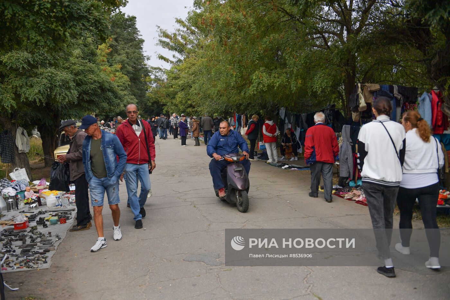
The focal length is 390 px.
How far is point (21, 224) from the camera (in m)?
6.992
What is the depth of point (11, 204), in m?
8.758
